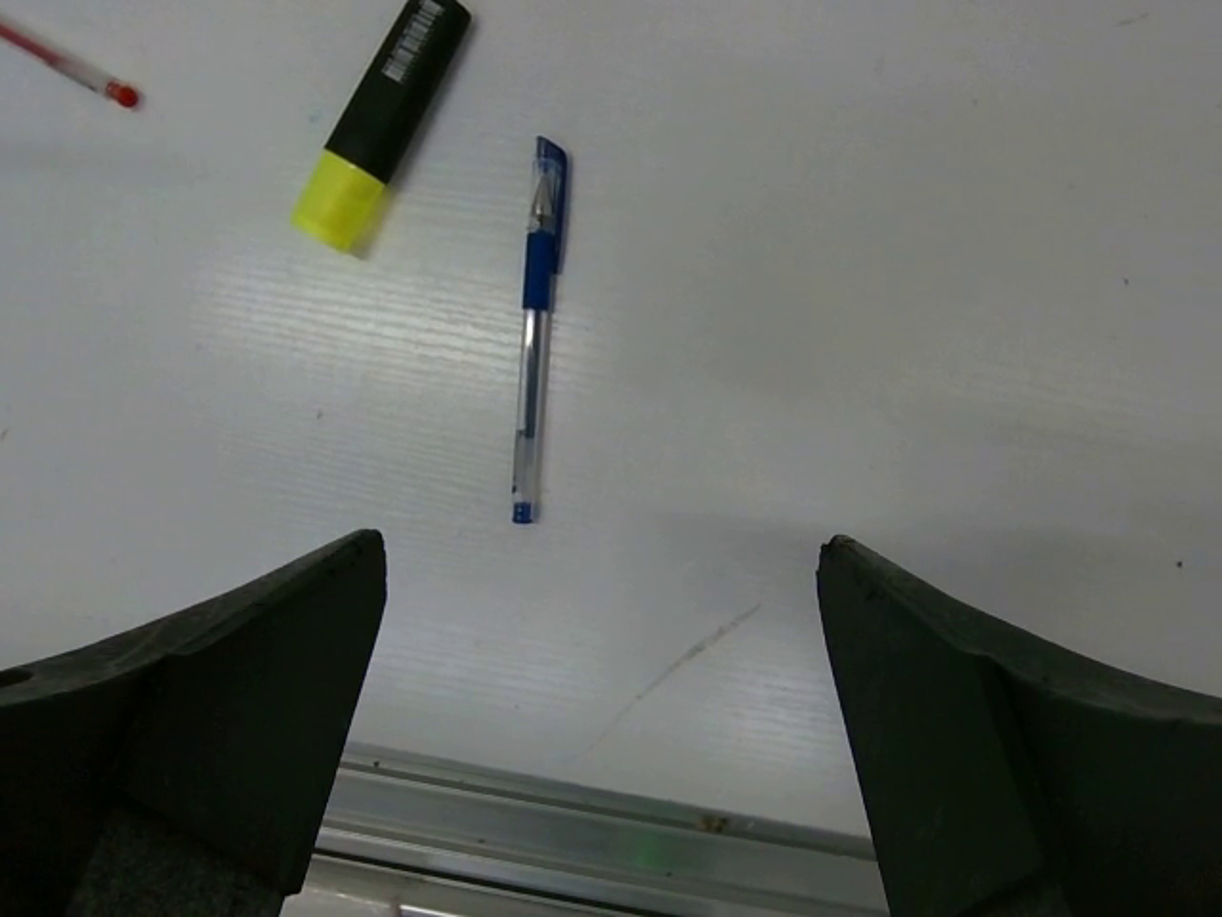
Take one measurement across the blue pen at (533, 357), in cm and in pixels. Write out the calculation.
Actual span ≈ 14.6 cm
Opposite edges: (518, 522), (554, 144)
Span in the image = sqrt((554 - 518)^2 + (522 - 144)^2) = 380 px
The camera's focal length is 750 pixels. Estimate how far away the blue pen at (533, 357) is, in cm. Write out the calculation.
Depth = focal length * actual span / span in the image = 750 * 14.6 / 380 = 28.8 cm
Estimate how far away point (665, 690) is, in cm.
30.2
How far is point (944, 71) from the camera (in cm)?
27.3
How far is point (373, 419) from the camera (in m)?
0.305
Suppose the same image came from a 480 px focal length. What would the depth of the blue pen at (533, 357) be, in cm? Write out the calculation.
Depth = focal length * actual span / span in the image = 480 * 14.6 / 380 = 18.4 cm
